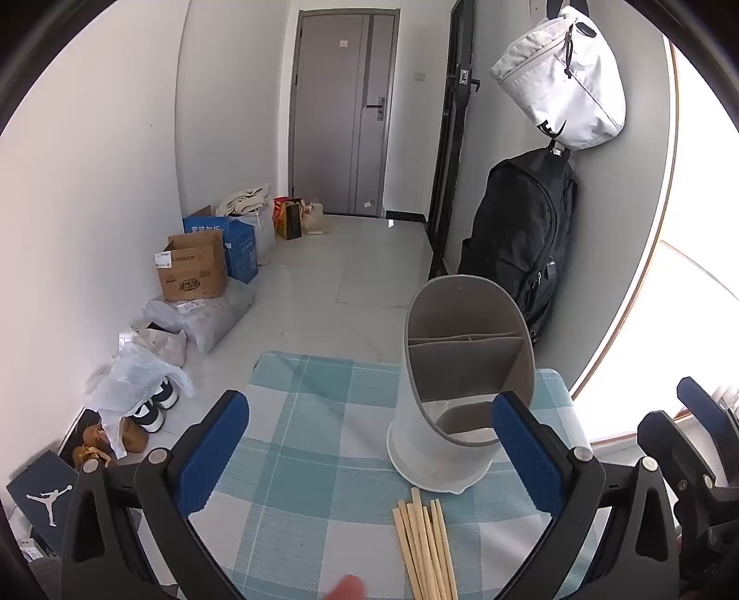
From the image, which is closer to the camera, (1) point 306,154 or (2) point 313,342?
(2) point 313,342

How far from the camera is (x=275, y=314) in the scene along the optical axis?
1154 millimetres

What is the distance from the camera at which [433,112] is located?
1.850 meters

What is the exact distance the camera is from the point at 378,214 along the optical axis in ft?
8.043

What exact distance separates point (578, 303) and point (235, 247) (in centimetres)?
125.4

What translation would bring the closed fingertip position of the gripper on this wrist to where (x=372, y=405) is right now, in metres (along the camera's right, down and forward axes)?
(0.005, 0.072, 0.195)

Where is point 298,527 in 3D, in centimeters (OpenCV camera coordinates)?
(-6.2, 18.8, 19.5)

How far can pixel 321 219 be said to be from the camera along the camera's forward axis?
6.502 ft

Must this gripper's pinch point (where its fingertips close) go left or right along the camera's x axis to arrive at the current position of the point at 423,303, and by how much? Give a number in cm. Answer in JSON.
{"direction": "right", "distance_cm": 4.3}

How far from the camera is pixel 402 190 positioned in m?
2.298

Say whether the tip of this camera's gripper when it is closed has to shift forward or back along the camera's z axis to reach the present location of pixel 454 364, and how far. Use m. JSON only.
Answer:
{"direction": "forward", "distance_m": 0.088}

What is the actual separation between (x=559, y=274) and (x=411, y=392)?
0.437m

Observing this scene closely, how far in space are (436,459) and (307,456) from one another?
13.4 cm

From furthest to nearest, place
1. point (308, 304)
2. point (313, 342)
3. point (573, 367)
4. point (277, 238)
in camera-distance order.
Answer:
point (277, 238) → point (308, 304) → point (313, 342) → point (573, 367)

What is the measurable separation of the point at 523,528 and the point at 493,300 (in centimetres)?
23.2

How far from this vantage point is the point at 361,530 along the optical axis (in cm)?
20.0

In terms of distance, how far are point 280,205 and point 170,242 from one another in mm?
963

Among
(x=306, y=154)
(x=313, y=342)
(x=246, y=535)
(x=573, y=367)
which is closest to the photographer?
(x=246, y=535)

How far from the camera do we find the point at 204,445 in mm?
69

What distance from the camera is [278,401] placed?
1.027 feet

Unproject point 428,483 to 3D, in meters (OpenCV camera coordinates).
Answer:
(0.056, 0.156, 0.226)

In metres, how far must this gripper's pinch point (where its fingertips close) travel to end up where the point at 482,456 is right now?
0.128

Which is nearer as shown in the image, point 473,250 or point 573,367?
point 573,367

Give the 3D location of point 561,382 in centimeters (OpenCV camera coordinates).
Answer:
(29.9, 10.4, 35.9)

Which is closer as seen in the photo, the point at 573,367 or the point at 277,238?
the point at 573,367

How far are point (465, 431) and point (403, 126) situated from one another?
7.930 ft

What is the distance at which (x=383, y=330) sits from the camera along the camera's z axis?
113.1 cm
